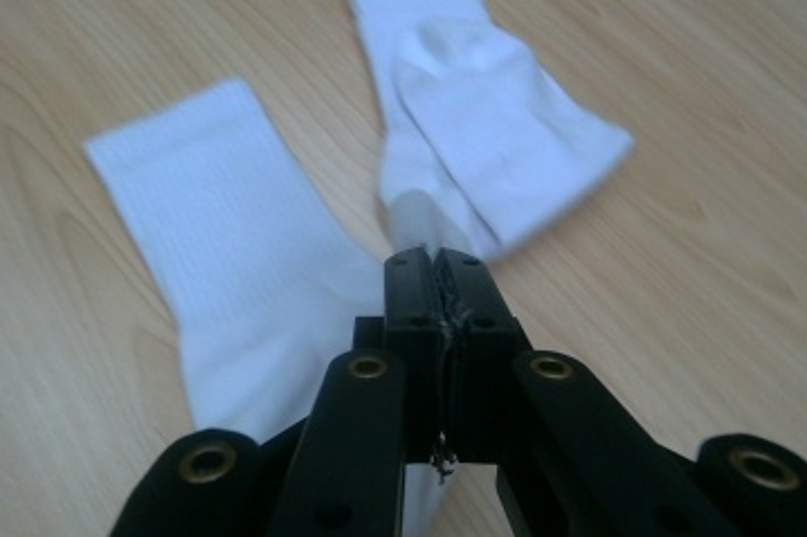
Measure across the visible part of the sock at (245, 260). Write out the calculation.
Actual span ≈ 7.0 cm
Edge pixels: (162, 294), (335, 225)
Span in pixels = √((335 - 162)² + (294 - 225)²) = 186 px
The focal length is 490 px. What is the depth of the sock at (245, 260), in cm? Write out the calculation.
Distance = focal length · actual span / span in pixels = 490 · 7.0 / 186 = 18.4 cm
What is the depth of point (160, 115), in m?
0.209
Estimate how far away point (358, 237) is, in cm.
19.9
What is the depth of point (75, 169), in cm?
19.7
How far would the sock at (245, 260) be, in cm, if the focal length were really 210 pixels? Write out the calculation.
Distance = focal length · actual span / span in pixels = 210 · 7.0 / 186 = 7.9 cm
